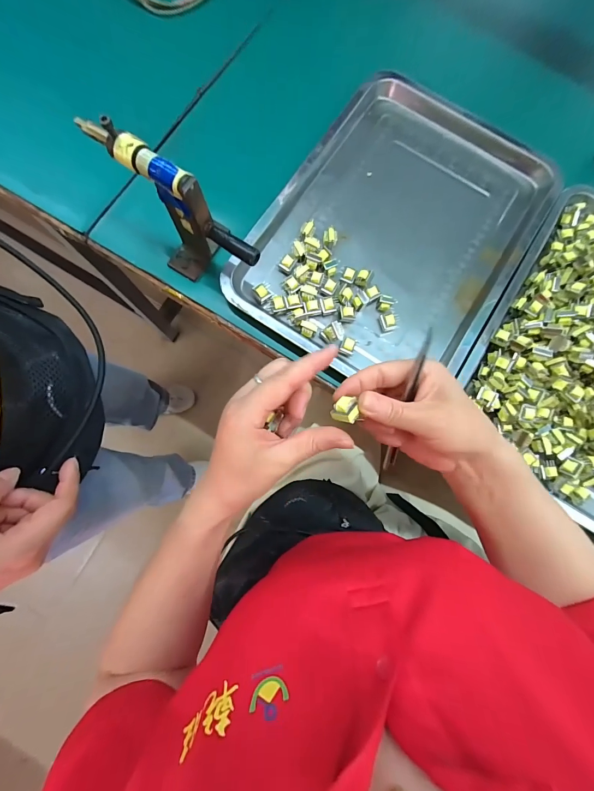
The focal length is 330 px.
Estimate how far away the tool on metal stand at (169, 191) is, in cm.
33.7
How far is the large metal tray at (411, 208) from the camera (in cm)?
42.3
